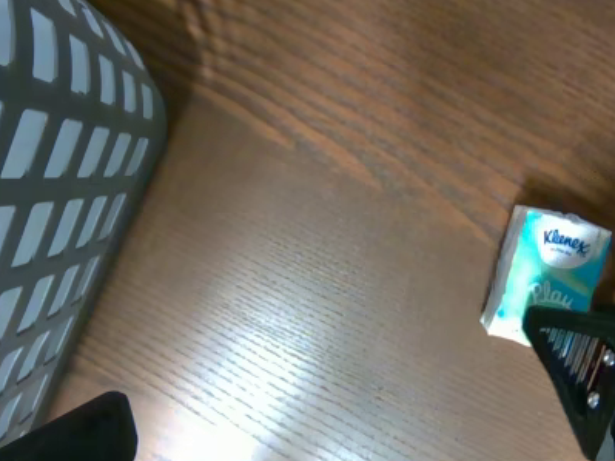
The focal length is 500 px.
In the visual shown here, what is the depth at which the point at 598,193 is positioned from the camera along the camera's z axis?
27.9cm

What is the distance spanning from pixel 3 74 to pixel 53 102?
0.026 meters

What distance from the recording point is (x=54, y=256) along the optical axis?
0.745 ft

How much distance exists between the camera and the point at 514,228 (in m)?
0.271

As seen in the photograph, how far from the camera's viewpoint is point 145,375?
0.332 metres

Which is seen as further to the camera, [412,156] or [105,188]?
[412,156]

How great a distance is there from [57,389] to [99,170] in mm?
182

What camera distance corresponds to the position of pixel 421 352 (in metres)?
0.303

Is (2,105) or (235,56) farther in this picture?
(235,56)

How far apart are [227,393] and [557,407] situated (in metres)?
0.208

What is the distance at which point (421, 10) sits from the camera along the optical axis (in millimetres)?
289

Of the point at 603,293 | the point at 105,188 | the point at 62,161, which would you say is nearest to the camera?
the point at 62,161

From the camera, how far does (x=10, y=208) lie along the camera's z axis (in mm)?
182

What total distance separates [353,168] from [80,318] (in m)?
0.181

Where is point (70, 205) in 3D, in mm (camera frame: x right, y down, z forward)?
(-97, -10, 221)

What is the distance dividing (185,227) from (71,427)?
240 millimetres

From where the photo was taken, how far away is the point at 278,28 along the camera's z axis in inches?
11.92

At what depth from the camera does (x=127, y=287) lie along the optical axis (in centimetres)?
33.0

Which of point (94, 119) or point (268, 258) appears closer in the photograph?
point (94, 119)

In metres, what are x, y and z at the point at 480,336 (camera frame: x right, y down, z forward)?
(0.106, 0.066, 0.296)

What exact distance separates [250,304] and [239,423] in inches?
3.08

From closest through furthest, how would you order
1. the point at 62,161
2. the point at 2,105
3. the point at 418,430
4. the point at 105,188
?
the point at 2,105 → the point at 62,161 → the point at 105,188 → the point at 418,430

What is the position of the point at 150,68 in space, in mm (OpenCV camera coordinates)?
(-93, -97, 317)
